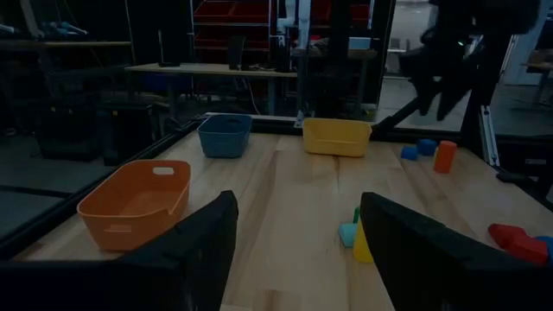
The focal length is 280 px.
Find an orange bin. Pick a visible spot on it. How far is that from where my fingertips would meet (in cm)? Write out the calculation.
Where the fingertips would meet: at (304, 207), depth ≈ 11.0 cm
Orange bin: at (133, 207), depth ≈ 41.2 cm
Forward = object depth - fingertip depth = 41.2 - 11.0 = 30.2 cm
Right of the fingertips ≈ -22.4 cm
Down from the fingertips ≈ 5.4 cm
Straight-line distance = sqrt(forward^2 + right^2 + down^2) = sqrt(30.2^2 + (-22.4)^2 + 5.4^2) = 38.0 cm
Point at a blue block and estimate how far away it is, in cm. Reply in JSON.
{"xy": [409, 155], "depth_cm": 61.7}
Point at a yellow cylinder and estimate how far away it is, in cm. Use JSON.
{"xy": [361, 253], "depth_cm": 32.5}
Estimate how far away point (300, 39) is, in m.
2.55
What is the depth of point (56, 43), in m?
2.86
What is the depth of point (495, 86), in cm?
64.2
